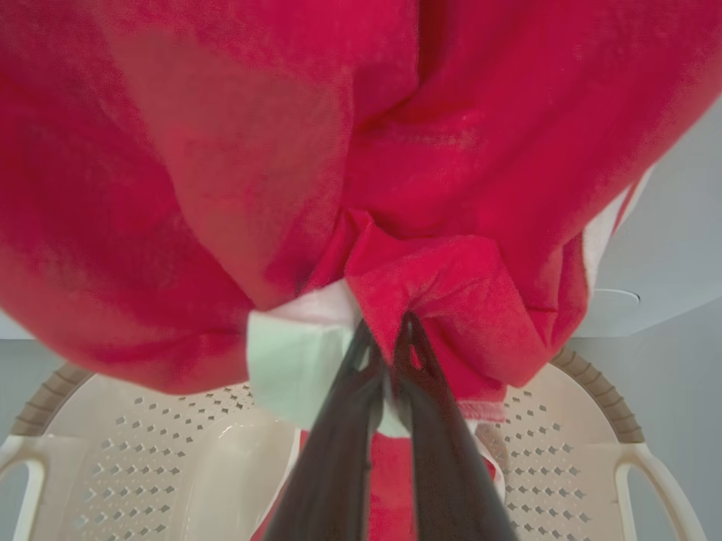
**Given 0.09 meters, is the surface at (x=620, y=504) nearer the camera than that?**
no

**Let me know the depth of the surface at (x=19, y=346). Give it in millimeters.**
approx. 311 millimeters

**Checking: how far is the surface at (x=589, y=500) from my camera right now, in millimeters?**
approx. 161 millimeters

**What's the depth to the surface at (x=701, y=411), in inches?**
approx. 12.2 inches

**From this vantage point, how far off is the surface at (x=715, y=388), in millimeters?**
approx. 319 millimeters

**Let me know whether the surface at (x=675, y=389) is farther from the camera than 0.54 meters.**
no

